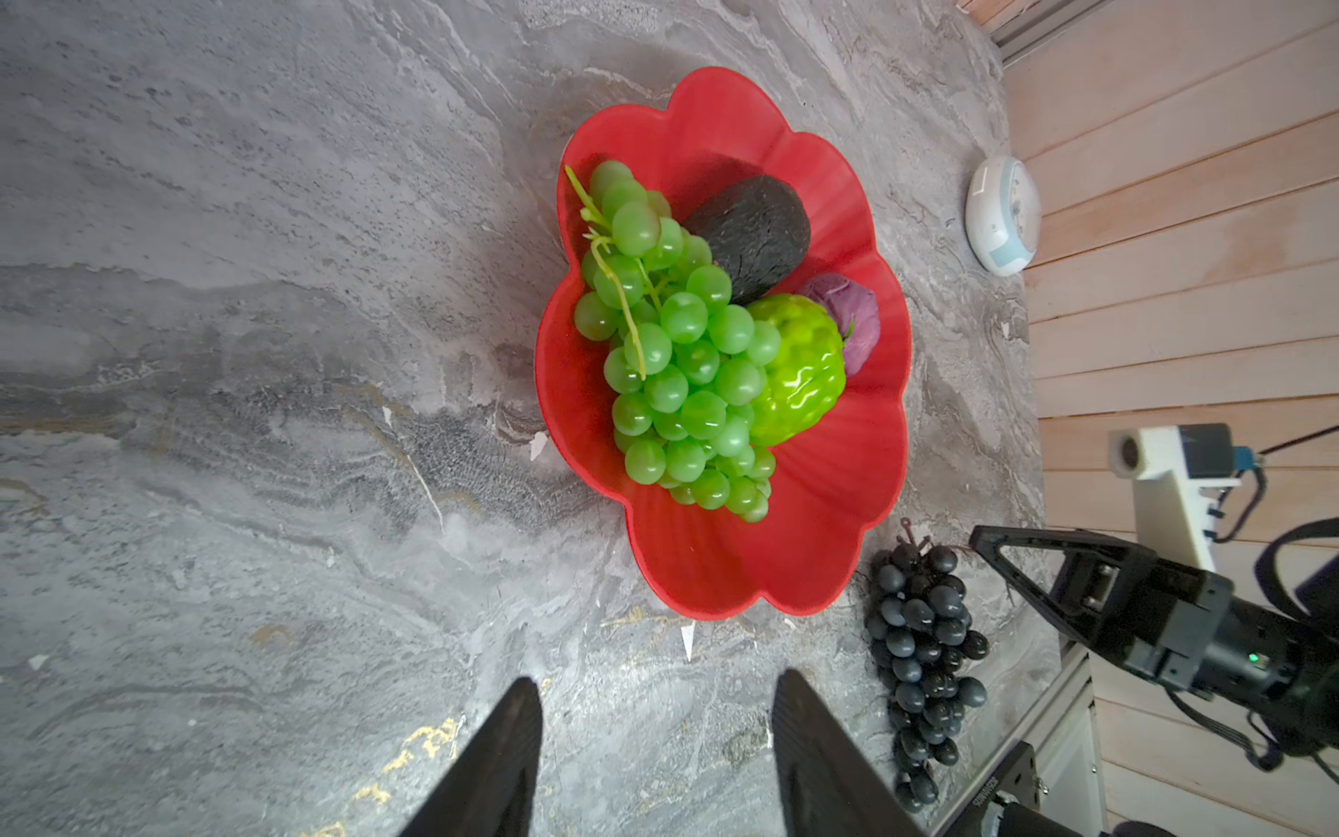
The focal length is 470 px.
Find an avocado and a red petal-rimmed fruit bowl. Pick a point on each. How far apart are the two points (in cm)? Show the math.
Avocado: at (750, 222), depth ≈ 22.1 cm
Red petal-rimmed fruit bowl: at (713, 562), depth ≈ 23.0 cm
Difference in the image plane ≈ 15.3 cm
Depth difference = 23.0 − 22.1 = 0.9 cm
Total distance = √(difference in the image plane² + depth difference²) = √(15.3² + 0.9²) = 15.3 cm
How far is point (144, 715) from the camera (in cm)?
14.4
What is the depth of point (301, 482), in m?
0.168
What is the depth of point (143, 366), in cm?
14.8
